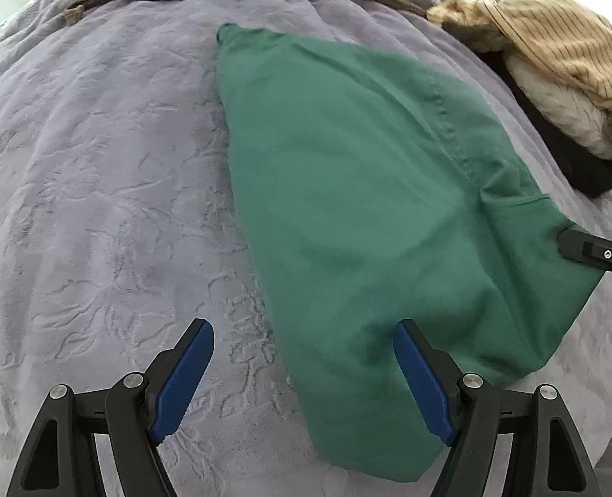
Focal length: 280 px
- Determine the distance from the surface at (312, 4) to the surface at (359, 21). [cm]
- Best guess: 9.8 cm.
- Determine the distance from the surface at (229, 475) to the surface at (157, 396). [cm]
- Best guess: 12.3 cm.
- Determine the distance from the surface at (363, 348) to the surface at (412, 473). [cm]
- Best guess: 8.8 cm.
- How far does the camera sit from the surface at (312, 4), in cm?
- 36.7 cm.
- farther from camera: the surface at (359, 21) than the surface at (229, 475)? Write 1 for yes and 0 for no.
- 1
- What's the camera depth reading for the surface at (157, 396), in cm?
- 6.2 cm, roughly.
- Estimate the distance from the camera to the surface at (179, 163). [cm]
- Roughly 20.3 cm.
